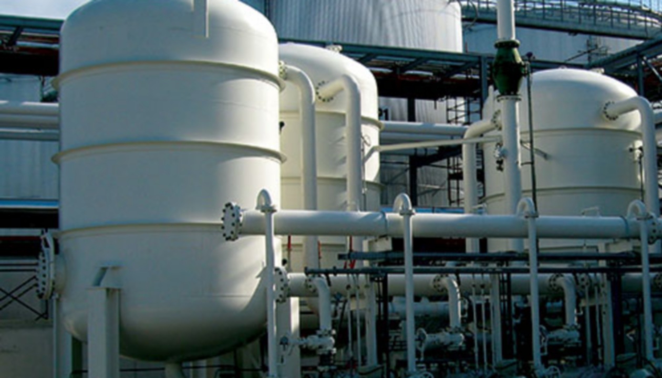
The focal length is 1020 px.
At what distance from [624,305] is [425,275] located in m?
4.39

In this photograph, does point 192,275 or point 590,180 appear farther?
point 590,180

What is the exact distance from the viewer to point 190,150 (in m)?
13.3

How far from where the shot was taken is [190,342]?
1312 centimetres

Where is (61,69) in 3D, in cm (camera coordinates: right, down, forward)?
(-379, -168, 1432)

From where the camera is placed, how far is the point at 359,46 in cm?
2362

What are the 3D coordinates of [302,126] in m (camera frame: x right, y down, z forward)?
(-0.43, -0.97, 15.70)

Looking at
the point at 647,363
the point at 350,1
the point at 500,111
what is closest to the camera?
the point at 647,363

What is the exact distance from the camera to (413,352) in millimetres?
13539

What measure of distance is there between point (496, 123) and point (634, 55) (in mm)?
7900

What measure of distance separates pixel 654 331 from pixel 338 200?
565cm

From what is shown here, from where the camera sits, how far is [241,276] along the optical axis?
13438 mm

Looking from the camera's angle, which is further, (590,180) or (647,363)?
(590,180)

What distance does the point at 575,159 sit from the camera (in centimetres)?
1830

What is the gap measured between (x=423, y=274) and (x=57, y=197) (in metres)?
12.4

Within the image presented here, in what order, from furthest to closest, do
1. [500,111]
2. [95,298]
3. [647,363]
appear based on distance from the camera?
[500,111] → [647,363] → [95,298]

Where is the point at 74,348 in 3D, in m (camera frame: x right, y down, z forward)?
(-4.13, 2.58, 16.42)

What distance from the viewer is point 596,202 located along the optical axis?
59.9 ft

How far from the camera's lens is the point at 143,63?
1346 cm

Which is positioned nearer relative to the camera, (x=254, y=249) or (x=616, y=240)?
(x=254, y=249)

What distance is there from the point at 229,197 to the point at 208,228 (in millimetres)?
537

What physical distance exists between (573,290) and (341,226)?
4145 millimetres

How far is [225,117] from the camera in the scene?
13.6 metres
